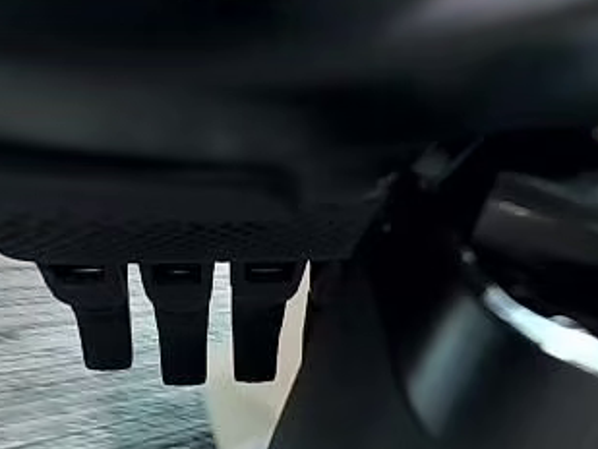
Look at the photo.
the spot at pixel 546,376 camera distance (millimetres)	55
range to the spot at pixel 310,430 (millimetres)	72
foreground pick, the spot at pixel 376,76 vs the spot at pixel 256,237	spot at pixel 376,76
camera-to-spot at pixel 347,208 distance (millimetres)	72
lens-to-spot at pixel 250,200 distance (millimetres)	66
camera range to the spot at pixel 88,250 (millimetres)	83
